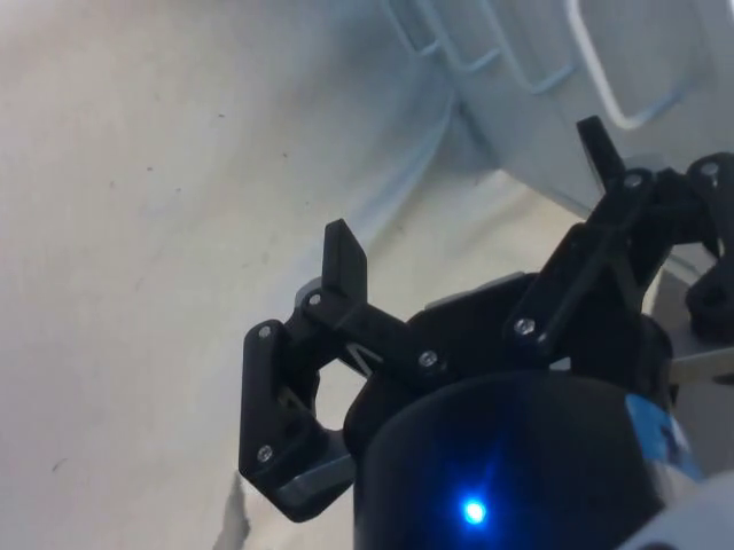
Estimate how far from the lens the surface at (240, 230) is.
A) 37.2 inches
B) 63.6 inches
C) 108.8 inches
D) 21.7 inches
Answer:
D
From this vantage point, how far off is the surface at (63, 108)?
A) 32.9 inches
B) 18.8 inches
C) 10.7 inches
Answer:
B
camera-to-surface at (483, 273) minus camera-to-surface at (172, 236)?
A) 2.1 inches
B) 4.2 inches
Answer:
B
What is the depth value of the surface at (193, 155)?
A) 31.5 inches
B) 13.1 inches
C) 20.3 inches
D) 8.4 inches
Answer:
C
